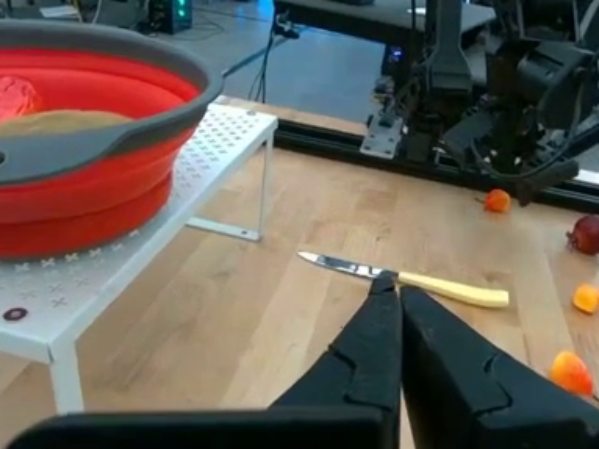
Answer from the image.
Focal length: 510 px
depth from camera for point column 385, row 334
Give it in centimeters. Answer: 8.0 cm
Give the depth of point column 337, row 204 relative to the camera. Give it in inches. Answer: 25.0 in
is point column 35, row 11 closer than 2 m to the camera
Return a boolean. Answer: False
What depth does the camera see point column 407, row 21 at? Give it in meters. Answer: 1.098 m
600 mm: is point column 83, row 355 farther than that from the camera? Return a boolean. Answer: False
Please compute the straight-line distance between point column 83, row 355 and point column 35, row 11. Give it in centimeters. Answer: 502.0 cm
